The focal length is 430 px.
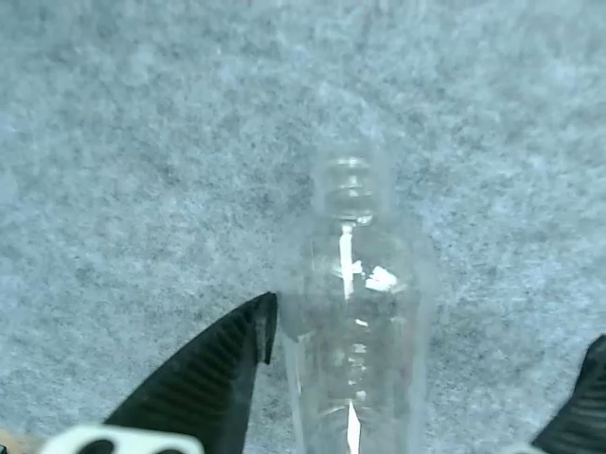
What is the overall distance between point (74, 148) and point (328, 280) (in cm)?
8.5

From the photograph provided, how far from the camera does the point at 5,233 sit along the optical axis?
0.480 ft

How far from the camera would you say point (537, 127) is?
0.108 metres

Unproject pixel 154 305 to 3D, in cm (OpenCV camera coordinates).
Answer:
(-5.7, 2.8, 15.4)

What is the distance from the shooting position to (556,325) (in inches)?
5.34

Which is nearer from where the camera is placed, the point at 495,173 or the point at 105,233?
the point at 495,173

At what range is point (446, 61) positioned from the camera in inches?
4.09

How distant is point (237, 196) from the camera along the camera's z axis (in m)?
0.128

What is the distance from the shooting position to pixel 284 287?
13.7 centimetres

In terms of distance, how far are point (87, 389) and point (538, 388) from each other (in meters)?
0.178

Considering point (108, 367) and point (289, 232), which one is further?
point (108, 367)

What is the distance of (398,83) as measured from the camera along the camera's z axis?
0.108m

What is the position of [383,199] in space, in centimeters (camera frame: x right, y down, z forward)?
(2.0, -0.8, 12.3)

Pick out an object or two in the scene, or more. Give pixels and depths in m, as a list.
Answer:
- grey felt-covered table (114, 142): 0.125 m

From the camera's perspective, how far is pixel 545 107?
0.106 meters

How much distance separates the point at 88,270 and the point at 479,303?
0.132 meters

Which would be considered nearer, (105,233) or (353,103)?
(353,103)

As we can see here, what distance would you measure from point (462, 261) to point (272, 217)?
0.059 metres
